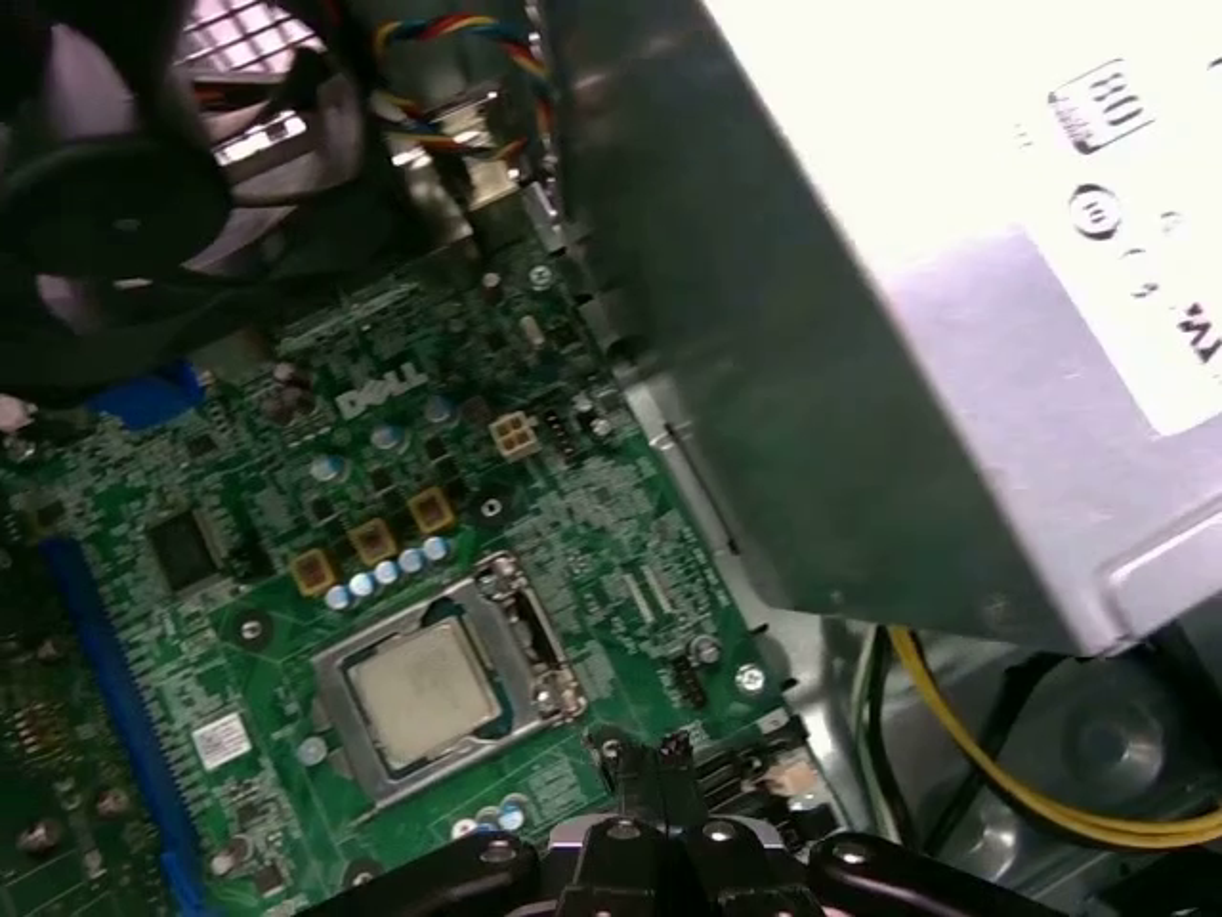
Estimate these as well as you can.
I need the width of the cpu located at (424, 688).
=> 3.5 centimeters
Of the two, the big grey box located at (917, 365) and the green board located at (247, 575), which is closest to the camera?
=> The big grey box
